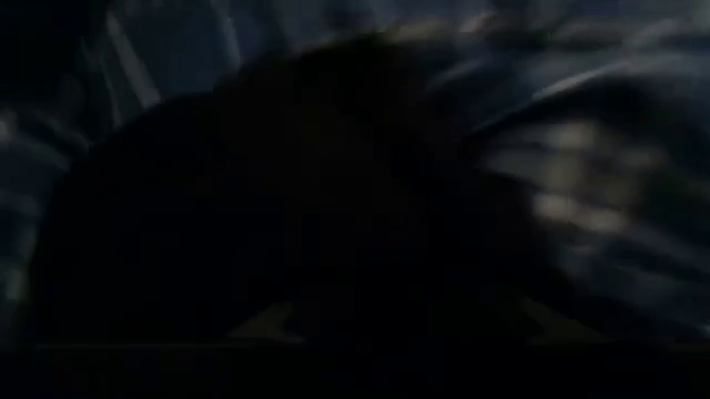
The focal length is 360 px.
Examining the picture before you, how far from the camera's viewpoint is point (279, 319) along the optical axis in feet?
0.209

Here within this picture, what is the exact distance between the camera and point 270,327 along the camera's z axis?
0.200 ft
